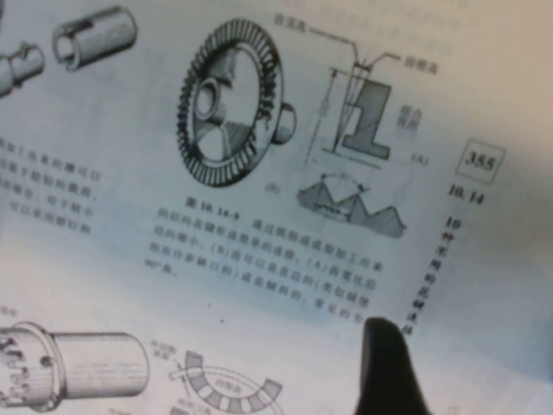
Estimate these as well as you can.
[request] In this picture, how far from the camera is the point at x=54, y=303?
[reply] 14.6 cm
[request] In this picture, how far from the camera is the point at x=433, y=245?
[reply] 12.5 cm
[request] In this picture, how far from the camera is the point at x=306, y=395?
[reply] 14.3 cm
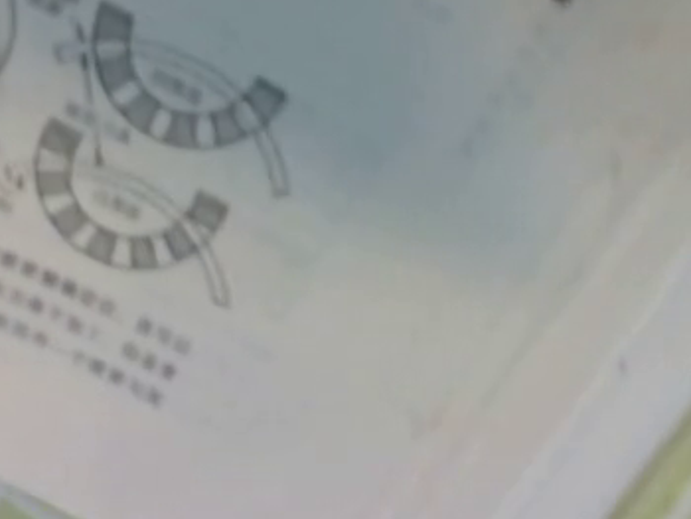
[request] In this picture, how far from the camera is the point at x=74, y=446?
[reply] 18.4 cm
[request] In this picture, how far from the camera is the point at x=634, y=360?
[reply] 16.4 cm
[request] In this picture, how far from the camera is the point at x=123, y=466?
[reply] 18.4 cm
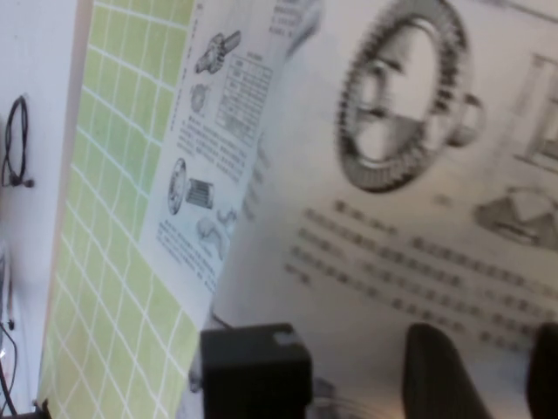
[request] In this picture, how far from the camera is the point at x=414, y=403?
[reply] 9.9 cm
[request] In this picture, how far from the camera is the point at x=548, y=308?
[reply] 12.1 cm
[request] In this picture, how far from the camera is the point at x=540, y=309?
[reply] 12.2 cm
